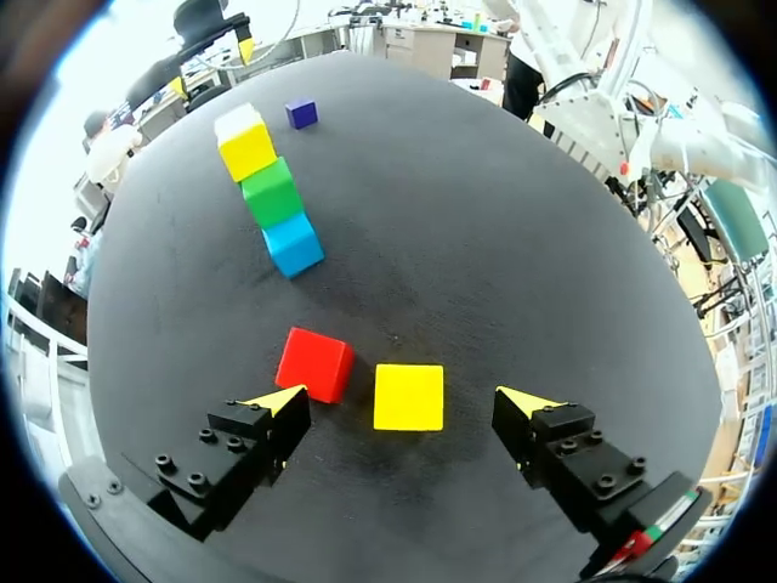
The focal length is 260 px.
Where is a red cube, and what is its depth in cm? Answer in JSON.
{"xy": [313, 363], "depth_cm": 11.6}
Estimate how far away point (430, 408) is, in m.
0.109
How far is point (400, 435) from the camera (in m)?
0.128
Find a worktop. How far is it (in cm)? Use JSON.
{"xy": [486, 242], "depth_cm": 18.2}
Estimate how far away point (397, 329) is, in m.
0.153
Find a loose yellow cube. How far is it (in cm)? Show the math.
Location: (408, 396)
Opposite edges: (374, 396), (444, 398)
Apparent size = sqrt((444 - 374)^2 + (398 - 396)^2) = 70 px
Physical size ≈ 3.2 cm
Depth = focal length * physical size / apparent size = 260 * 3.2 / 70 = 11.9 cm
